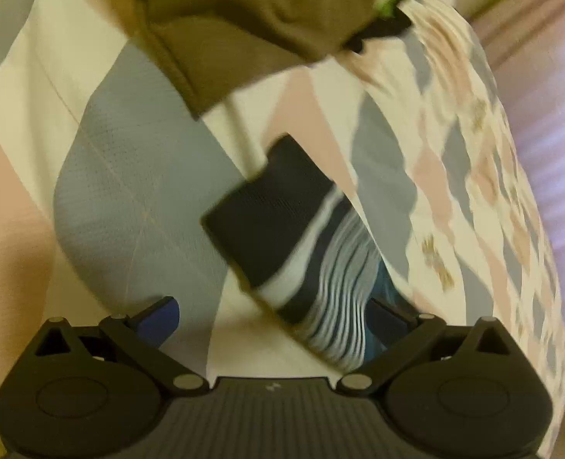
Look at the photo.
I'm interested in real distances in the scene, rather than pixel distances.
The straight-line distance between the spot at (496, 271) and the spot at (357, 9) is 52.1 cm.
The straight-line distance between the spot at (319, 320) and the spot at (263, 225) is 7.5 cm.
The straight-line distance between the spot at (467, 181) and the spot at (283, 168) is 46.4 cm.
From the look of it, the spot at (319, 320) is 18.8 cm from the camera.
